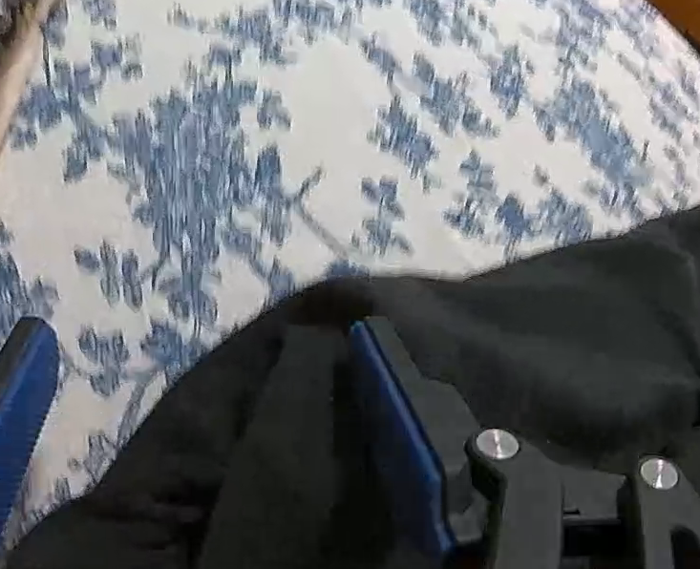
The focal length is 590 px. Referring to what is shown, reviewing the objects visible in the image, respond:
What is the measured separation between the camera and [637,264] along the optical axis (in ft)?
0.740

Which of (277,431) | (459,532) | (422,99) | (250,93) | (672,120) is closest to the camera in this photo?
(459,532)

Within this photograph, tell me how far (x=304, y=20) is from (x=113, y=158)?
0.139 meters

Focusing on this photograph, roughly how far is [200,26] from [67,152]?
10.2cm

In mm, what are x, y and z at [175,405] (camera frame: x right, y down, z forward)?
(-42, 31, 140)

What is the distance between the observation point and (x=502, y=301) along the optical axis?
0.192m

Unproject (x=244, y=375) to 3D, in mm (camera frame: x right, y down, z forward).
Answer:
(-26, 23, 147)

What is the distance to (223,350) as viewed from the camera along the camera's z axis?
15.2 cm

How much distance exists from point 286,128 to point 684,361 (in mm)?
187

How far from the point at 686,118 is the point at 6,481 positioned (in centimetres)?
45.6

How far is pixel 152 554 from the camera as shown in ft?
0.385

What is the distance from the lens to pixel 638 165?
312mm

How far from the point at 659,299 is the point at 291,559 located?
0.577 ft

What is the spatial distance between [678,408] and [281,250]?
15.2 centimetres

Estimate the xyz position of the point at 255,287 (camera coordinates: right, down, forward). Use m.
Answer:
(-0.030, 0.001, 0.185)

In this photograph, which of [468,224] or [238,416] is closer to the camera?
[238,416]

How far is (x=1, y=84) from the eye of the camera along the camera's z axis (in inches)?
6.77

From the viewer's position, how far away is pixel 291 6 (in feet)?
0.920

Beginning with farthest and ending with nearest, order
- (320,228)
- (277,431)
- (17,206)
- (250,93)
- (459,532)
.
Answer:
(250,93), (320,228), (17,206), (277,431), (459,532)

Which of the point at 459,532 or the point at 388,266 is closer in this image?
the point at 459,532

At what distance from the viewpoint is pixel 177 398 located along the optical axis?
14.1 centimetres

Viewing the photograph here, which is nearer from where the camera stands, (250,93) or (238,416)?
(238,416)

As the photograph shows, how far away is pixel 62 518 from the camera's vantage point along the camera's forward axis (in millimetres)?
116
